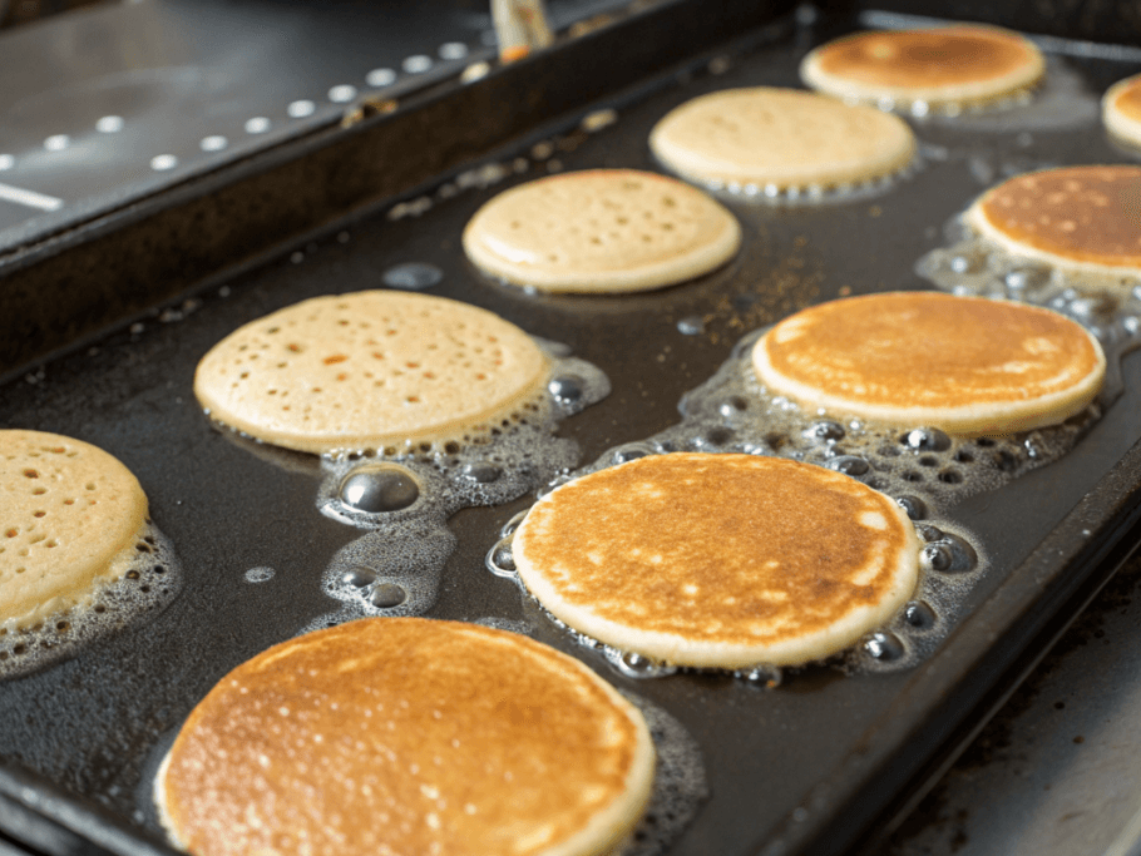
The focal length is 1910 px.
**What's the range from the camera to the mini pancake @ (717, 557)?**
About 0.438 m from the camera.

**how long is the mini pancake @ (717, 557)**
Probably 0.093 m.

